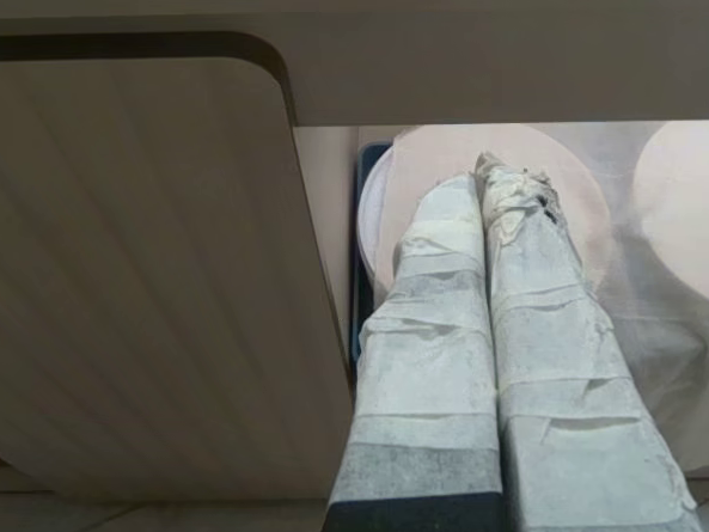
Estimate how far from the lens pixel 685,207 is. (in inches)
around 27.9 in
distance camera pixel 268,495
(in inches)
around 40.9 in
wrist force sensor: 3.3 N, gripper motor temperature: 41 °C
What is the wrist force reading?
The wrist force sensor reads 3.3 N.
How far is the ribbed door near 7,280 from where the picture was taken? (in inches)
around 20.6 in
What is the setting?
It looks like the inside of a beige cabinet or compartment with a ribbed panel on one side.
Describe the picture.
Two gripper fingers wrapped in whitish tape reach over pale round items under a thin, cloudy covering, beside a beige ribbed panel.
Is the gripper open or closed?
It looks closed.
